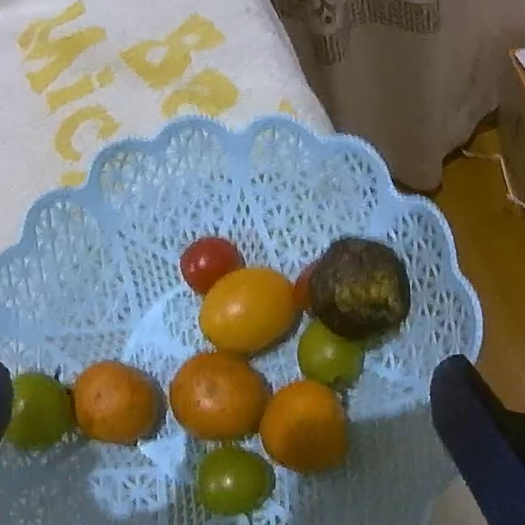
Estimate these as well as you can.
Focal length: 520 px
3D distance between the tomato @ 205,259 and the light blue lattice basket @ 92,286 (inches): 2.4
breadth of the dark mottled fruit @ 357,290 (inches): 1.5
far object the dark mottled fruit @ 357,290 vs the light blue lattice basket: light blue lattice basket
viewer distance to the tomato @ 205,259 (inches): 9.4
